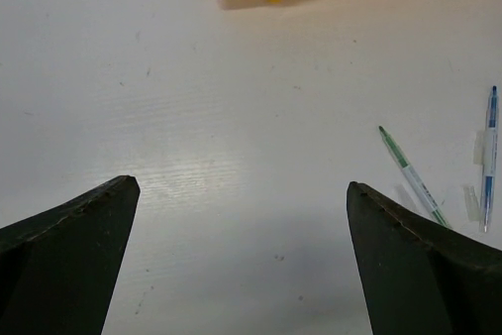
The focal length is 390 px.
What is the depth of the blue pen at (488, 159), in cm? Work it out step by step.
True size ≈ 14.4 cm
Opposite edges: (485, 232), (493, 87)
Size in the image = √((493 - 485)² + (232 - 87)²) = 145 px
Distance from the camera = focal length · true size / size in the image = 390 · 14.4 / 145 = 38.7 cm
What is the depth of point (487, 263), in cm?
7.2
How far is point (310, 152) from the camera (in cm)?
36.9
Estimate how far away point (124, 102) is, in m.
0.37
